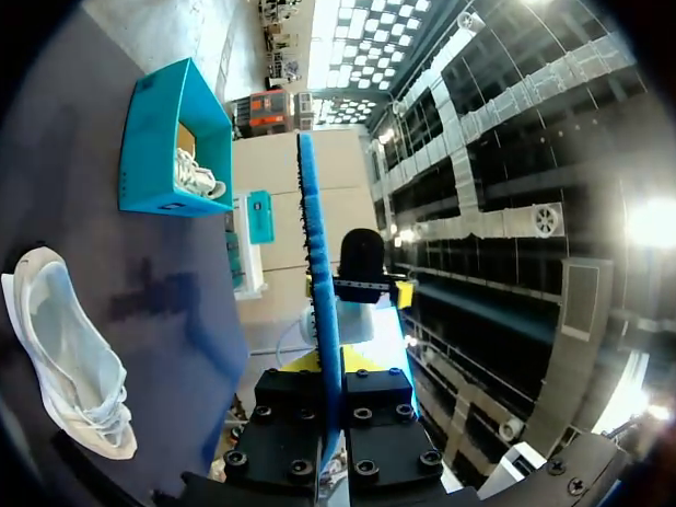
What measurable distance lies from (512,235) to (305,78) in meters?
6.164

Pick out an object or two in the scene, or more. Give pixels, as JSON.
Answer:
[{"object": "shoe", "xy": [63, 363]}, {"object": "insole", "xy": [315, 264]}]

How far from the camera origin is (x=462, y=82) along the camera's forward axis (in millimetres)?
3240

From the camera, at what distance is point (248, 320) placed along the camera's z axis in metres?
2.108

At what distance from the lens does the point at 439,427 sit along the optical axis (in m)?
4.965

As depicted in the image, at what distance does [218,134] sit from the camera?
606 millimetres

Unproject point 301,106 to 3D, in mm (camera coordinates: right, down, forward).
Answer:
(-636, -2597, 3467)

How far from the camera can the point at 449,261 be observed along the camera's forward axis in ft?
17.073

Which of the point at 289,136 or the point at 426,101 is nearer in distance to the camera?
the point at 289,136

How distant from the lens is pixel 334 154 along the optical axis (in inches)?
96.71

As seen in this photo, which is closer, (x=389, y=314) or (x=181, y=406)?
(x=181, y=406)

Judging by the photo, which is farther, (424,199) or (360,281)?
(424,199)

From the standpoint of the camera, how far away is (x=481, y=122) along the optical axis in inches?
125.04

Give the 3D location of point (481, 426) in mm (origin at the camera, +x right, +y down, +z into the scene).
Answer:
(3436, 4053, 3498)

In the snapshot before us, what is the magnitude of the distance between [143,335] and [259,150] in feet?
8.227

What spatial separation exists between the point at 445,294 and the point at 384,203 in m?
3.606

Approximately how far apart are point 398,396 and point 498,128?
4746 millimetres

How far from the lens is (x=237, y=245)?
5.654 feet
